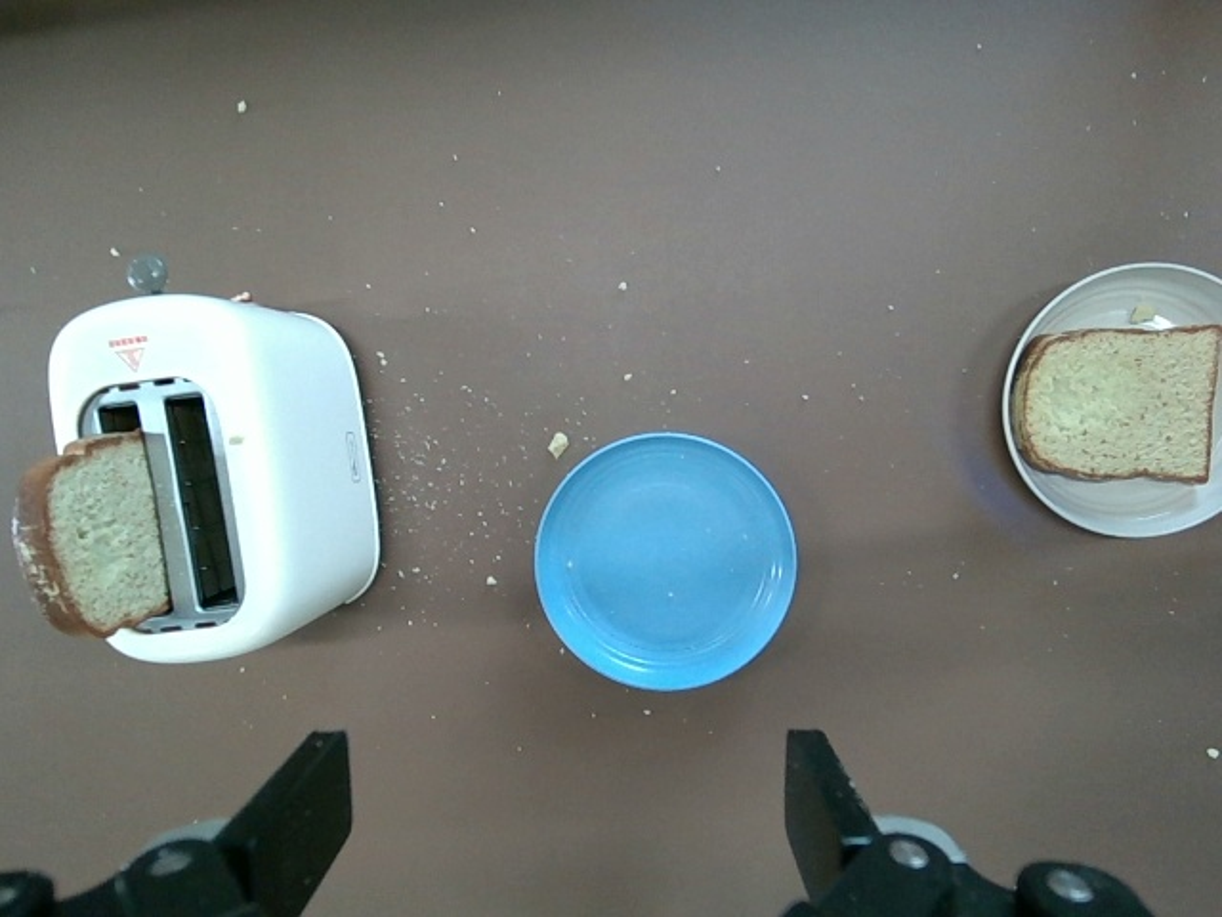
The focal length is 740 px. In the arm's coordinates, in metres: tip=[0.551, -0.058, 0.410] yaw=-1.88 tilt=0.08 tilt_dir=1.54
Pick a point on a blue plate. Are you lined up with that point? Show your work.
Blue plate: pixel (663, 549)
Spot straight below the gripper: (644, 489)
Gap right in the picture: about 0.014 m
Gap up in the picture: about -0.047 m
Picture right, in the arm's axes = (cos(yaw), sin(yaw)) = (cos(-1.88), sin(-1.88)) = (-0.304, -0.953)
Picture up, in the arm's axes = (-sin(yaw), cos(yaw)) = (0.953, -0.304)
Move = gap right * picture right + gap up * picture up = 0.014 * (-0.304, -0.953) + (-0.047) * (0.953, -0.304) = (-0.049, 0.001) m
New position = tip + move = (0.551, -0.058) + (-0.049, 0.001) = (0.502, -0.057) m
Distance to move = sqrt((-0.049)^2 + 0.001^2) = 0.049 m
Lined up (within 0.02 m)? 0.049 >= 0.02, so no
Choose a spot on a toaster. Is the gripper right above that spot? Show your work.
Toaster: pixel (239, 392)
Spot straight below the gripper: (644, 489)
Gap right in the picture: about -0.228 m
Gap up in the picture: about 0.080 m
Picture right, in the arm's axes = (cos(yaw), sin(yaw)) = (cos(-1.88), sin(-1.88)) = (-0.304, -0.953)
Picture up, in the arm's axes = (-sin(yaw), cos(yaw)) = (0.953, -0.304)
Move = gap right * picture right + gap up * picture up = -0.228 * (-0.304, -0.953) + 0.080 * (0.953, -0.304) = (0.146, 0.193) m
New position = tip + move = (0.551, -0.058) + (0.146, 0.193) = (0.697, 0.135) m
Distance to move = sqrt(0.146^2 + 0.193^2) = 0.242 m
Lined up (within 0.02 m)? 0.242 >= 0.02, so no
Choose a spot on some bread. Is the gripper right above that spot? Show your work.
Bread: pixel (86, 535)
Spot straight below the gripper: (644, 489)
Gap right in the picture: about -0.286 m
Gap up in the picture: about 0.006 m, after correcting for the viewing angle (in raw pixels, the point is below the landing spot)
Picture right, in the arm's axes = (cos(yaw), sin(yaw)) = (cos(-1.88), sin(-1.88)) = (-0.304, -0.953)
Picture up, in the arm's axes = (-sin(yaw), cos(yaw)) = (0.953, -0.304)
Move = gap right * picture right + gap up * picture up = -0.286 * (-0.304, -0.953) + 0.006 * (0.953, -0.304) = (0.093, 0.271) m
New position = tip + move = (0.551, -0.058) + (0.093, 0.271) = (0.644, 0.213) m
Distance to move = sqrt(0.093^2 + 0.271^2) = 0.287 m
Lined up (within 0.02 m)? 0.287 >= 0.02, so no
